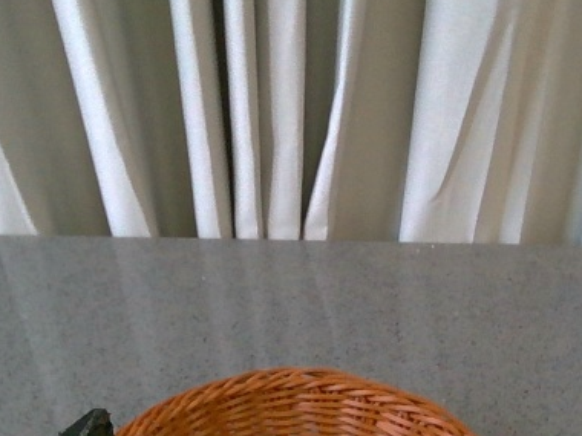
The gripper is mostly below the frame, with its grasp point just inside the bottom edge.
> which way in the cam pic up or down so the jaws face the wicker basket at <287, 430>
down
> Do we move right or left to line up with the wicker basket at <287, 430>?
left
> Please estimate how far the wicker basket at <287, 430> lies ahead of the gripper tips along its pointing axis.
about 19.8 cm
